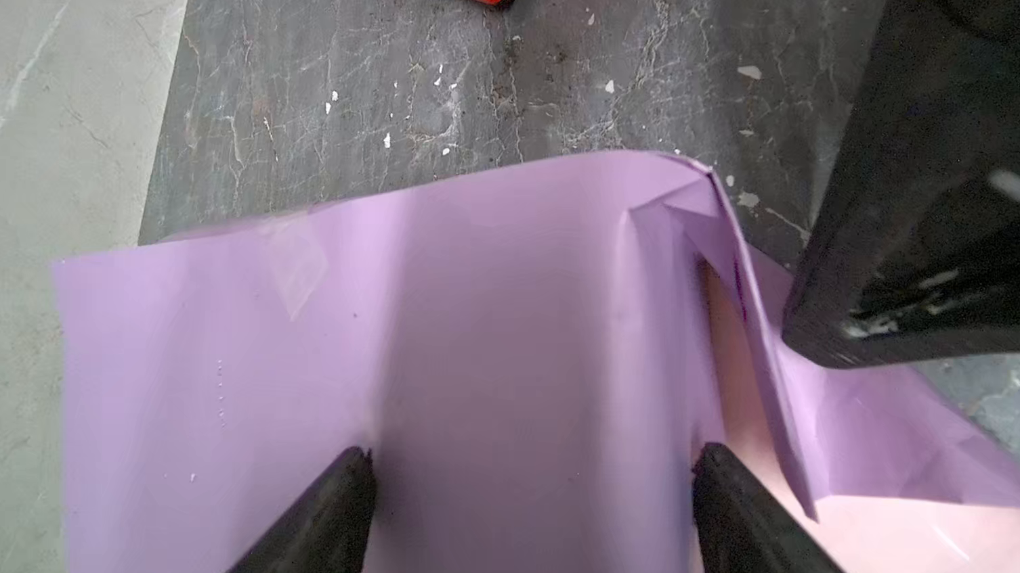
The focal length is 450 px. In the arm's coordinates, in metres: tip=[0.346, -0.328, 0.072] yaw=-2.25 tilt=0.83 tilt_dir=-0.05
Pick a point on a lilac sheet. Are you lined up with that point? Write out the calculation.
Lilac sheet: at (470, 326)
Spot straight below the gripper: (531, 482)
Error right in the image ≈ -0.002 m
Error up in the image ≈ 0.031 m
Image right, in the arm's axes = (cos(yaw), sin(yaw)) = (cos(-2.25), sin(-2.25)) = (-0.628, -0.778)
Image up, in the arm's axes = (-sin(yaw), cos(yaw)) = (0.778, -0.628)
Move = error right × image right + error up × image up = -0.002 × (-0.628, -0.778) + 0.031 × (0.778, -0.628) = (0.025, -0.018) m
New position = tip + move = (0.346, -0.328) + (0.025, -0.018) = (0.371, -0.346) m
Distance to move = √(0.025² + (-0.018)²) = 0.031 m
Lined up (within 0.02 m)? 0.031 ≥ 0.02, so no
